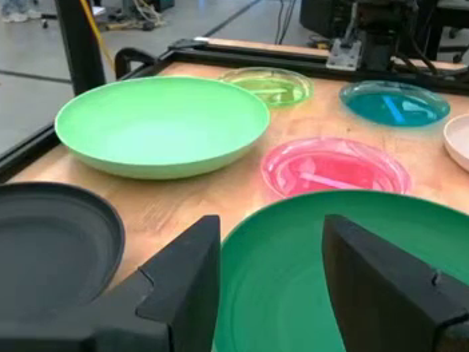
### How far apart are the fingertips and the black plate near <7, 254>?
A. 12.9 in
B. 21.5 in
A

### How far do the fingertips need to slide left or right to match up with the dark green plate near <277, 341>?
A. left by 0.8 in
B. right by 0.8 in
B

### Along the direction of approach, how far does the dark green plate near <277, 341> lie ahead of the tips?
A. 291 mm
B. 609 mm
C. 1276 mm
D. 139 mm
D

